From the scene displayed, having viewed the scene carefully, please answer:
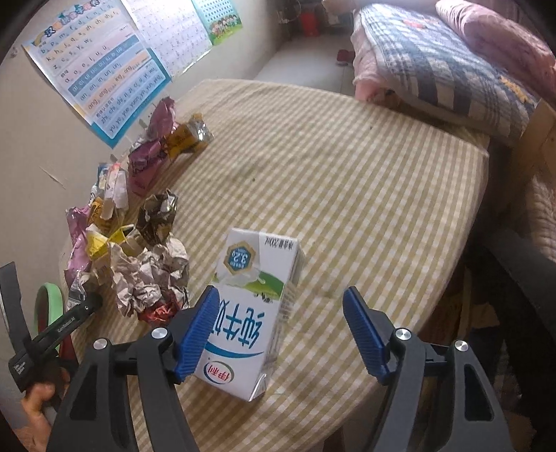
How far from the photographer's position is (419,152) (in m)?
0.19

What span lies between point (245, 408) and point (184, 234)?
0.574ft

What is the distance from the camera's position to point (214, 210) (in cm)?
21.8

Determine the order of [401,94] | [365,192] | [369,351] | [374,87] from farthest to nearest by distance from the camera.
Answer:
[374,87] > [401,94] > [365,192] > [369,351]

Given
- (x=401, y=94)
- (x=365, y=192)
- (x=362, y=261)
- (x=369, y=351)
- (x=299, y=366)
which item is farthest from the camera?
(x=401, y=94)

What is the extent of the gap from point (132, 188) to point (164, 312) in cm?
17.9

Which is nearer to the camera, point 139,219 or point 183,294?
point 183,294

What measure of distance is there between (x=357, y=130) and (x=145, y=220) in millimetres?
245

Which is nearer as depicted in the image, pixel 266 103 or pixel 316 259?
pixel 316 259

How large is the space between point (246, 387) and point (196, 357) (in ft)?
0.17

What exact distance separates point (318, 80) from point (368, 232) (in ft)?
4.16

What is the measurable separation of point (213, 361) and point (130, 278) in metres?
0.09

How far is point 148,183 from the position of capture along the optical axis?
258 mm

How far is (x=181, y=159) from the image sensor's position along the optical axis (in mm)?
275

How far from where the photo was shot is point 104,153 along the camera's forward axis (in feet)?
1.70

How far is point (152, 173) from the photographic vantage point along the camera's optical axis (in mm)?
258

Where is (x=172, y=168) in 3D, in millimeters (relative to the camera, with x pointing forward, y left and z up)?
(273, 146, 81)

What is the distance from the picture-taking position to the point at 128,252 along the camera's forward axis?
0.19m

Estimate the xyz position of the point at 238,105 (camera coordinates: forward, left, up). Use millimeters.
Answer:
(301, 62, 188)

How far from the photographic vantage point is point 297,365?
135 millimetres

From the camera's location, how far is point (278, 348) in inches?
5.39

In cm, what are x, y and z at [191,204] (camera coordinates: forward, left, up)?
(23.1, 9.6, 2.4)

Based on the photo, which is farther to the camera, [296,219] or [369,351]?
[296,219]
